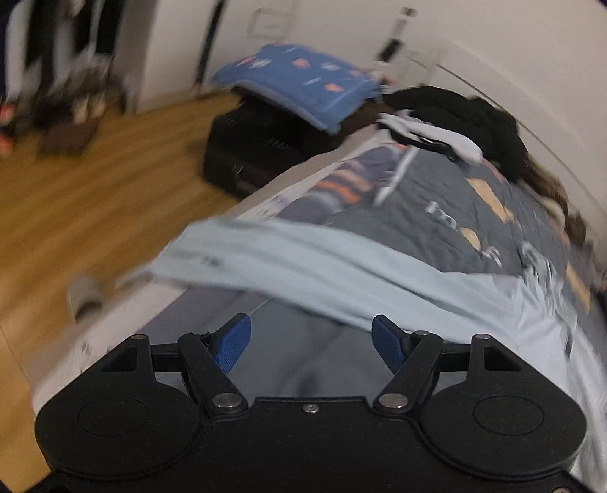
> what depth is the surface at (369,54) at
about 60.4 inches
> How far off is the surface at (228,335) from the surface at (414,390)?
about 3.0 inches
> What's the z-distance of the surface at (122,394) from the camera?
about 2.1 inches
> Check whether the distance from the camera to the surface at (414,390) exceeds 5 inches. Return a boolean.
false
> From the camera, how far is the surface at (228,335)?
about 4.3 inches
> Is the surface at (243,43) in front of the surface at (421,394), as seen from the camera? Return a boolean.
false
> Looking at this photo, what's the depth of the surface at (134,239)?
about 32.3 inches
